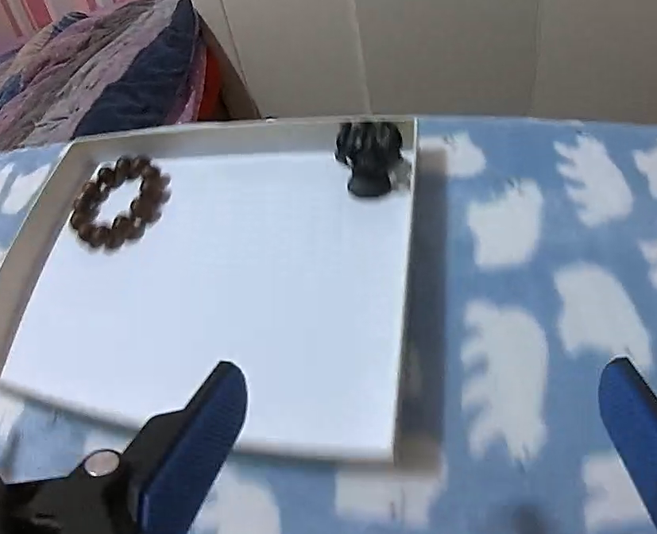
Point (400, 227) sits 0.329m from the camera.
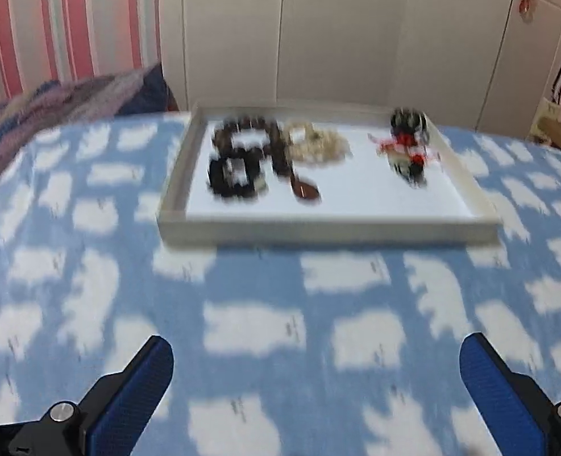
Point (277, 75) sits 1.121m from the camera.
